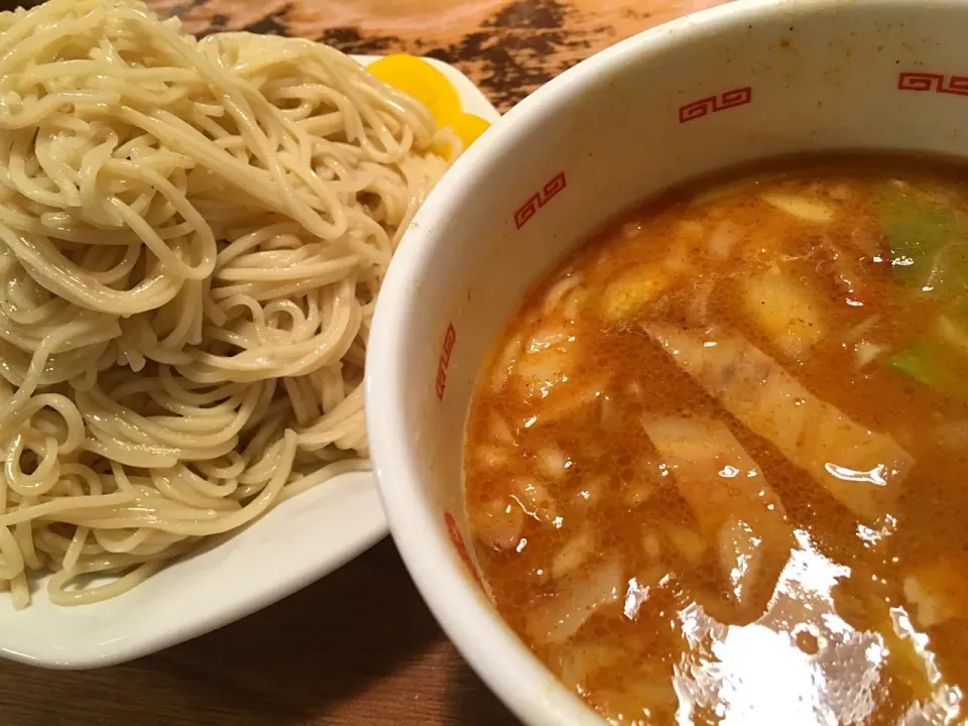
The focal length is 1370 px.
Estimate the camera's range to the pork slice in broth located at (x=792, y=418). No need to be exact. 21 centimetres
Estimate the camera's range to the yellow pickled radish located at (x=430, y=95). No need to be exact. 34 centimetres
Estimate the camera's range to the spot at pixel (x=306, y=152). No need to be exact. 31 centimetres
Estimate the camera's range to the spot at pixel (x=638, y=439). No need to be exact. 21 centimetres
Estimate the camera's range to the spot at pixel (x=889, y=170). No need to be exact. 24 centimetres
Estimate the camera's range to the spot at pixel (x=928, y=81). No need to be exact. 22 centimetres
